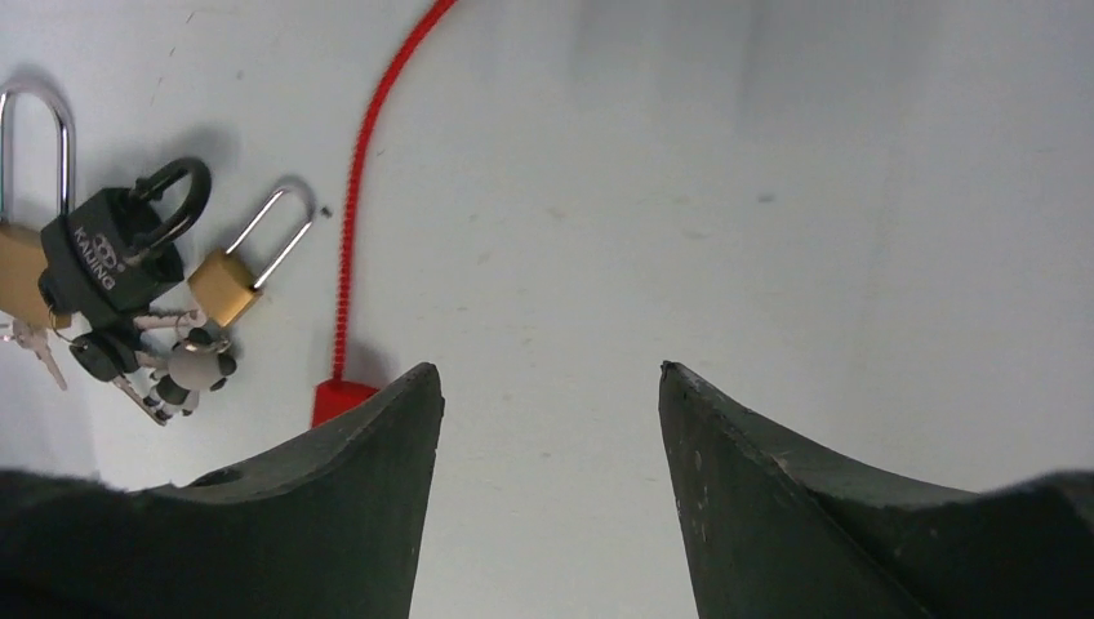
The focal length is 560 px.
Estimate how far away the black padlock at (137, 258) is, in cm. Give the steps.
Actual size ≈ 5.5 cm
Edge pixels: (103, 189), (157, 297)
Apparent size = sqrt((157 - 103)^2 + (297 - 189)^2) = 121 px
Depth = focal length * actual size / apparent size = 560 * 5.5 / 121 = 25.5 cm
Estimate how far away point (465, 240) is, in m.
0.24
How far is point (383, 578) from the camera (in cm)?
10.0
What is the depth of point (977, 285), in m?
0.19
